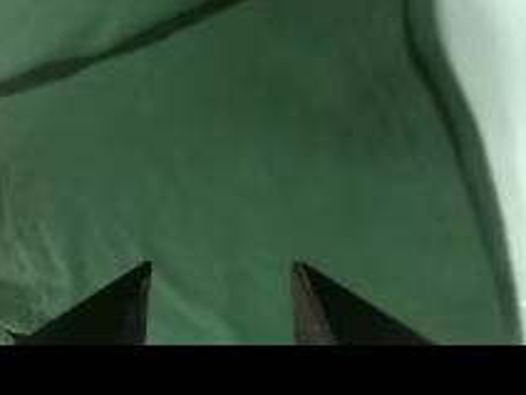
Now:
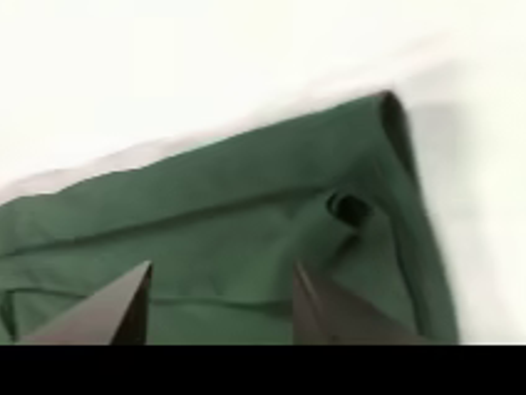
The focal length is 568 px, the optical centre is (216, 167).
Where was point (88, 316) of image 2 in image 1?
on the gripper
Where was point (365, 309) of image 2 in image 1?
on the gripper
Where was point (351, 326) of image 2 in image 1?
on the gripper
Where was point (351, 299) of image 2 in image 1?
on the gripper
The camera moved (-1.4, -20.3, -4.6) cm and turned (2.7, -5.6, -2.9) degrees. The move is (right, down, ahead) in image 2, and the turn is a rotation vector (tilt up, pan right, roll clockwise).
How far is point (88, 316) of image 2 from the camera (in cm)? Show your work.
Match in image 1: it moves with the camera, so can't triangulate
Estimated depth ≈ 14.6 cm
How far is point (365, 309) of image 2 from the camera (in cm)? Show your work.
Match in image 1: it moves with the camera, so can't triangulate
Estimated depth ≈ 15.3 cm
